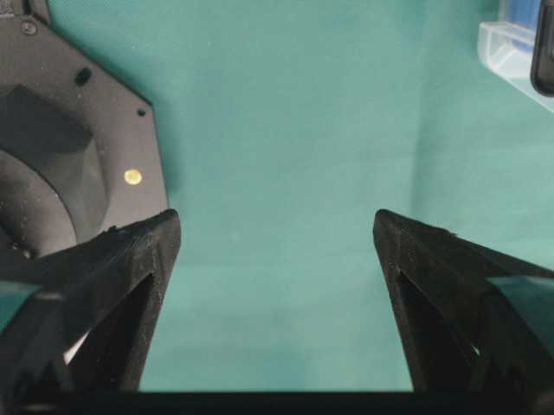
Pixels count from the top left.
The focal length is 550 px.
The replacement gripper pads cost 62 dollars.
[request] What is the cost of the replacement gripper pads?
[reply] The replacement gripper pads cost 62 dollars.
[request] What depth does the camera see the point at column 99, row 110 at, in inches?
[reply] It's about 14.0 inches away.
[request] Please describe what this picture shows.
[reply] The picture shows two dark gripper fingers above a teal green surface, with a dark grey plate bearing a raised black part at the left and part of a translucent container with something blue at the upper right.
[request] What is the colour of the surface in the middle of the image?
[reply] The surface is teal green.
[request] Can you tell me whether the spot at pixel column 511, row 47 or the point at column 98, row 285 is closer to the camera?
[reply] The point at column 98, row 285 sits closer.
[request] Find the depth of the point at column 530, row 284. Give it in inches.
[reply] Its depth is about 4.0 inches.
